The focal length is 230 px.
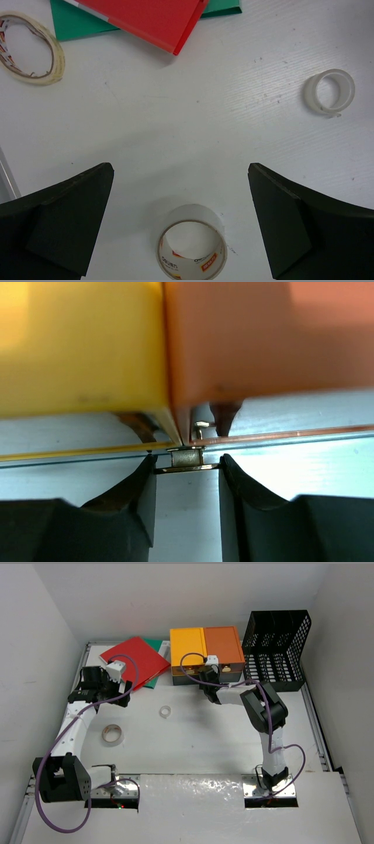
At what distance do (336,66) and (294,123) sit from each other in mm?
85

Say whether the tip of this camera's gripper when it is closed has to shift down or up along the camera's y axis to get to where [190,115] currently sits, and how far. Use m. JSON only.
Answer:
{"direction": "up", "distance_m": 0.052}

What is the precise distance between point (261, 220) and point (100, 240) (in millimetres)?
275

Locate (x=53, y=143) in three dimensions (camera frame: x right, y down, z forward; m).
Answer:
(-0.186, 0.001, 0.313)

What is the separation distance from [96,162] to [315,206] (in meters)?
0.290

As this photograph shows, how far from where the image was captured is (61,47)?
298 mm

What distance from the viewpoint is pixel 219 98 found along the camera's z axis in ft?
0.956

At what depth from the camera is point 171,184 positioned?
1.007ft

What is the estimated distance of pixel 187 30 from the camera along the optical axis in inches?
10.18

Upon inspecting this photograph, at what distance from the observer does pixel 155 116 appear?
0.983ft

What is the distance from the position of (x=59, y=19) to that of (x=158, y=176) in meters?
0.241

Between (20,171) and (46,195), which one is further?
(20,171)

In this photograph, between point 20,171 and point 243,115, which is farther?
point 20,171

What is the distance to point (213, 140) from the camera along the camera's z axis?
11.70 inches

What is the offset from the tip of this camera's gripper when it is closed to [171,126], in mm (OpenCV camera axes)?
(-16, -37, 150)

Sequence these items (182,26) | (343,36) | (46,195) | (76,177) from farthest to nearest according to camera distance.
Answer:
(343,36) > (182,26) > (76,177) > (46,195)

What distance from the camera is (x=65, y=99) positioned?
30.6 cm

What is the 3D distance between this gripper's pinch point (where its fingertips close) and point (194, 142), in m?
0.151

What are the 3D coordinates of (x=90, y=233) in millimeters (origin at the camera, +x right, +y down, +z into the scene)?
(-51, 47, 118)

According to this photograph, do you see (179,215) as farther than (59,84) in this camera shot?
No

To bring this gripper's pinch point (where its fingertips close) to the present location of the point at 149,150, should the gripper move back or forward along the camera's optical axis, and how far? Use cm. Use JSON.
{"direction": "forward", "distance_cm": 15.5}

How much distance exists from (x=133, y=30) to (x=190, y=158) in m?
0.167

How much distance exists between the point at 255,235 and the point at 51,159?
11.81 inches

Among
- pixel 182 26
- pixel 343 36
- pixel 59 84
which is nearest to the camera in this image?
pixel 182 26

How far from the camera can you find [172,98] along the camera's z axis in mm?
296

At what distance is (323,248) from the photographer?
0.220 feet

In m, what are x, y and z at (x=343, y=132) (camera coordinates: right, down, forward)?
(0.195, -0.014, 0.284)
